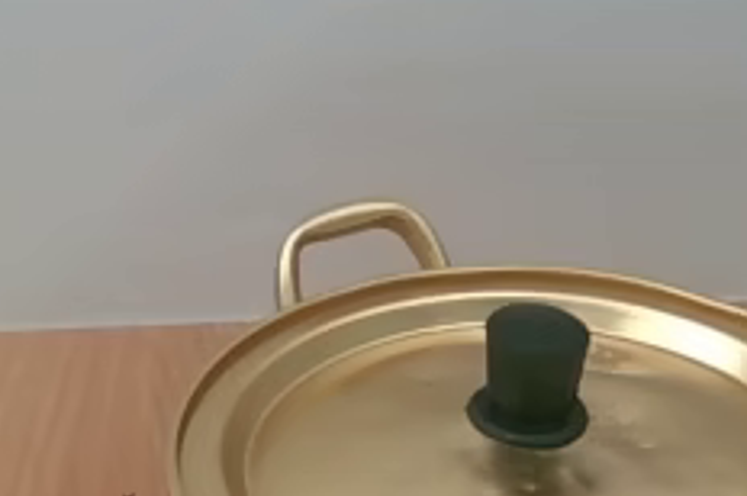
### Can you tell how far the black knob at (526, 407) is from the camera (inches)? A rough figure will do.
~11 inches.

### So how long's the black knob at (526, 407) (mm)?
~32 millimetres.

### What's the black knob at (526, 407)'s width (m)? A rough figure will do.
~0.02 metres.

